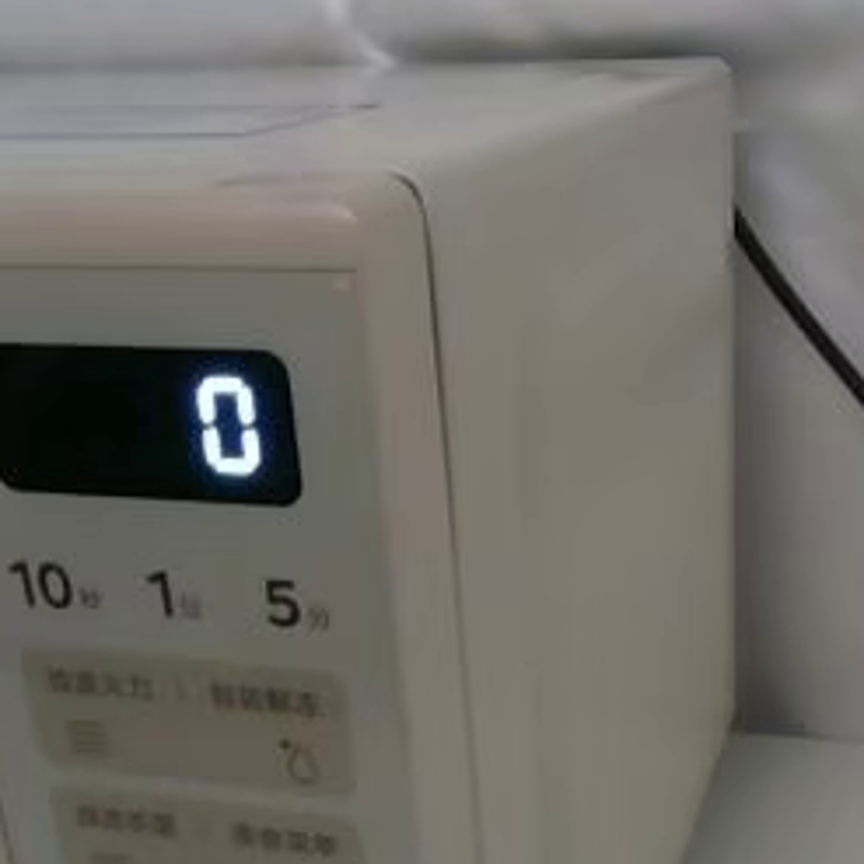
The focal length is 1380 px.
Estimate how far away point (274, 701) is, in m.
0.218
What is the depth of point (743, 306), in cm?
48.5
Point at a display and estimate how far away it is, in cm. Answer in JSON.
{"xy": [82, 418], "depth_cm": 20.7}
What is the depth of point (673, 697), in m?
0.416
